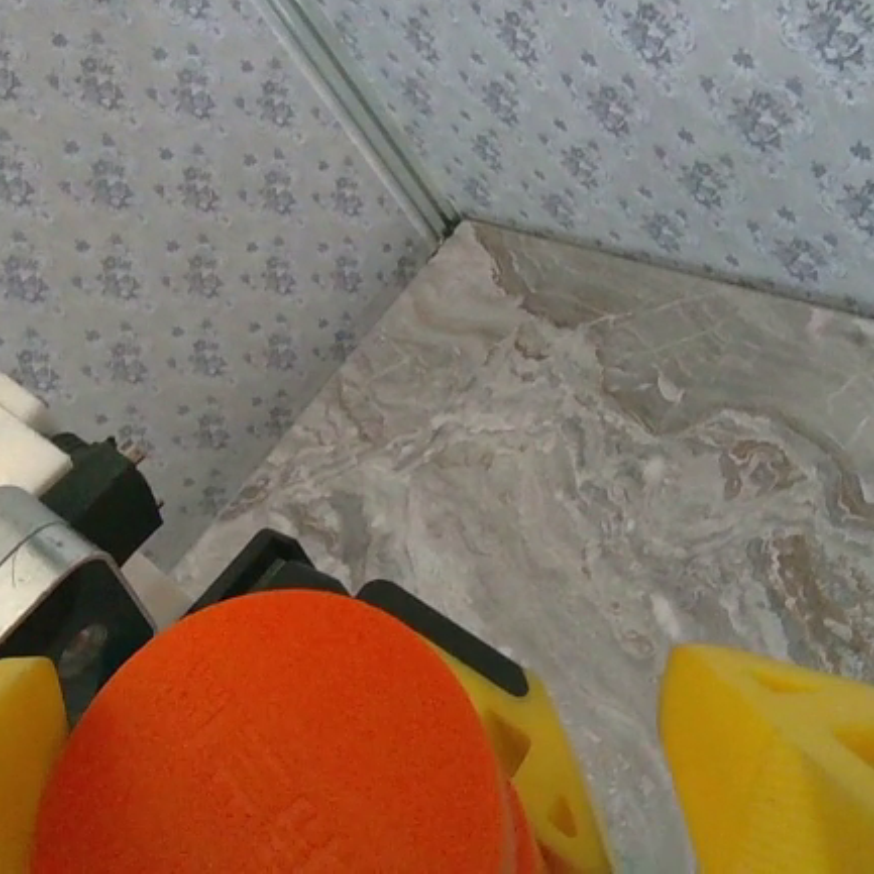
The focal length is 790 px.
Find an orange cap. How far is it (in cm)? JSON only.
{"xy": [289, 731], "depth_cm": 8.4}
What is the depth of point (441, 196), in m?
0.897
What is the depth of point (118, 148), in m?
0.715
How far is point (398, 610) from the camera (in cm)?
16.1
